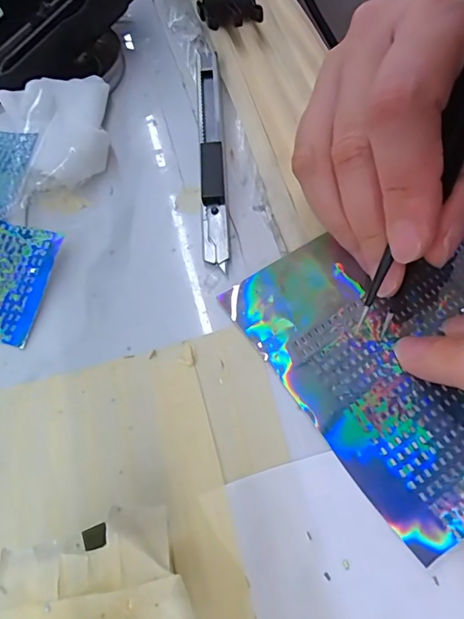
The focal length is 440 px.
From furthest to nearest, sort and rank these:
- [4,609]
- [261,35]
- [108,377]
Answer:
[261,35] > [108,377] > [4,609]

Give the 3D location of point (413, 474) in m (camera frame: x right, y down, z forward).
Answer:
(0.055, 0.050, 0.134)

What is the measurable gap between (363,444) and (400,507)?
0.020 m

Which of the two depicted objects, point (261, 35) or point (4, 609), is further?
point (261, 35)

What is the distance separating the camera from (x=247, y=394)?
0.150m

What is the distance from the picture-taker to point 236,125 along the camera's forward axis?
210 millimetres

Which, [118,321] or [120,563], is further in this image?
[118,321]

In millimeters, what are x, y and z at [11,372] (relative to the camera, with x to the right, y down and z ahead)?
(-80, 23, 160)

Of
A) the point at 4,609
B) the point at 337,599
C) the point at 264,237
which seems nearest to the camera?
the point at 4,609

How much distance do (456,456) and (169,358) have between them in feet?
0.321

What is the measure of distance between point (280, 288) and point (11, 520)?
0.117m

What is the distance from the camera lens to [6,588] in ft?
0.327

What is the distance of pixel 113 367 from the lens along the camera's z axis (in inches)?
6.23

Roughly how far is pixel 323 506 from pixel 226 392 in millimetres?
46

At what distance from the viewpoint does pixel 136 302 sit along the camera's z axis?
0.563 ft

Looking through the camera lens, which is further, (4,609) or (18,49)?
(18,49)

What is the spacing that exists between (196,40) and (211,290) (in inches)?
6.44

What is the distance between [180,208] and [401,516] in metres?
0.141

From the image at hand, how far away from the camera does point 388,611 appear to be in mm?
119

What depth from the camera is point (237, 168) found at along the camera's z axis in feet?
0.659

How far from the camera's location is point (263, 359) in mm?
155

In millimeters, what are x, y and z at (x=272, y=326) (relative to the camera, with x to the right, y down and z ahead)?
(15, 6, 161)

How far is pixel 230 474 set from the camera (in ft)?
0.453
